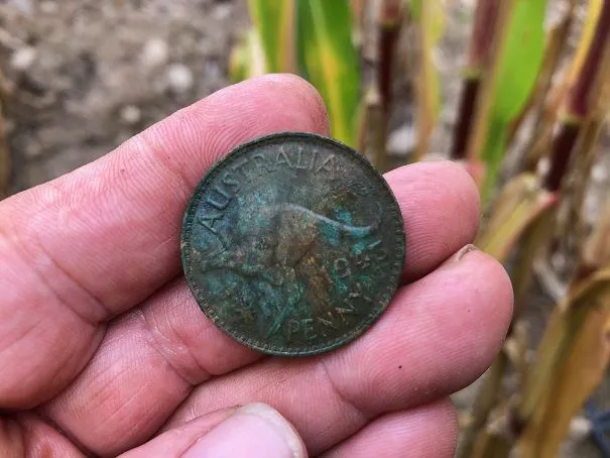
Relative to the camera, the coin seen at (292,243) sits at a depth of 0.142 m.
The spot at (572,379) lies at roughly 0.167 m from the camera.
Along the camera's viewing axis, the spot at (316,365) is 0.144 m out.
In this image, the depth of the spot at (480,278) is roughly 0.137 m.
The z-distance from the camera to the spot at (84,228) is 0.143 m.
